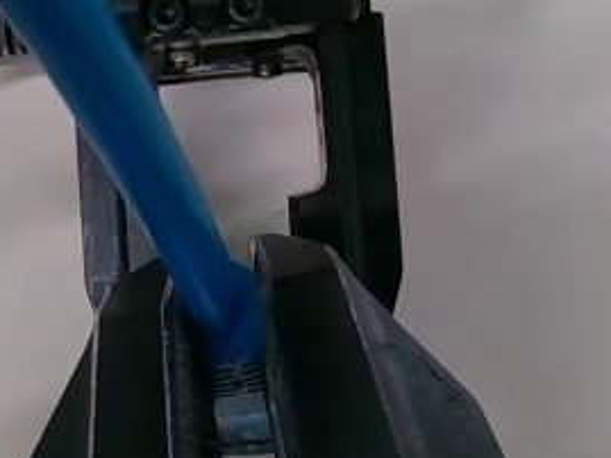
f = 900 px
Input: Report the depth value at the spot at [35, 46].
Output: 5.9 centimetres
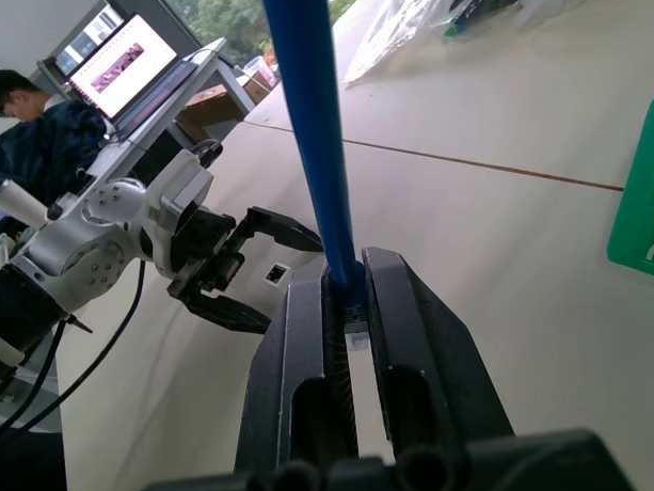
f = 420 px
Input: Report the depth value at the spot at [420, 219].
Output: 28.4 centimetres
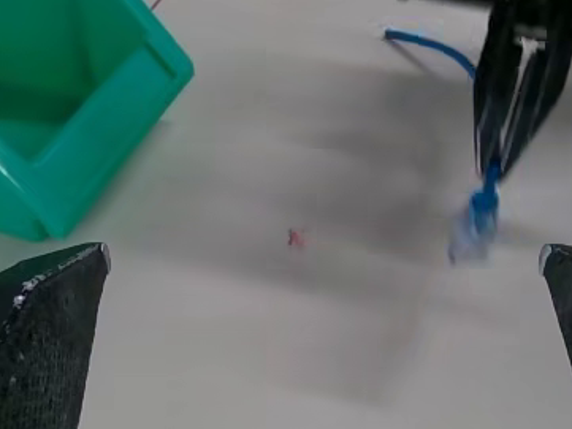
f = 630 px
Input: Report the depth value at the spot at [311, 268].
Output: 23.7 centimetres
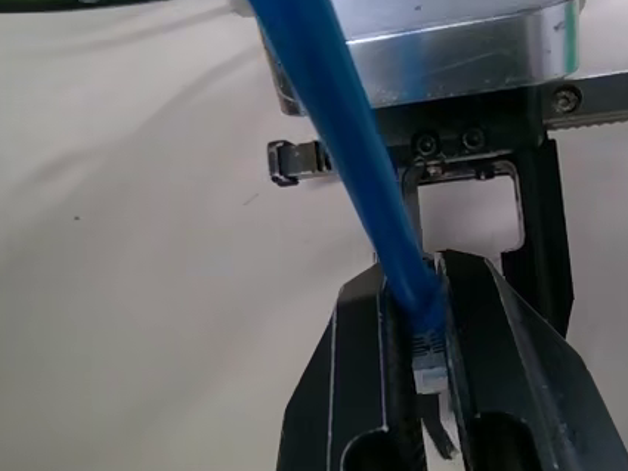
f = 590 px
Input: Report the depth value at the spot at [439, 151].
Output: 11.8 centimetres
